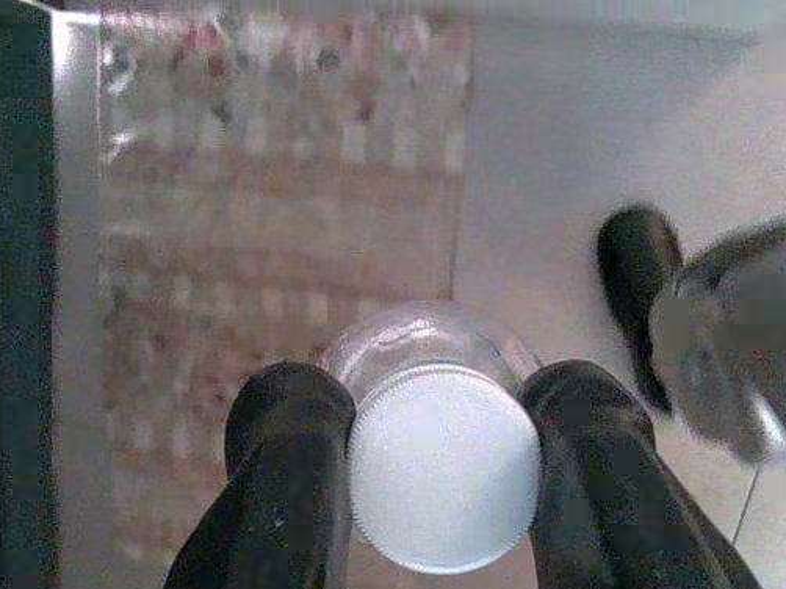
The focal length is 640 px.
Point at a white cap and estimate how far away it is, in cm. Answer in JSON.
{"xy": [445, 448], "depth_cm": 8.8}
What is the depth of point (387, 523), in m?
0.090
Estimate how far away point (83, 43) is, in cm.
65.2
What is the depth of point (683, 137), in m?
0.557
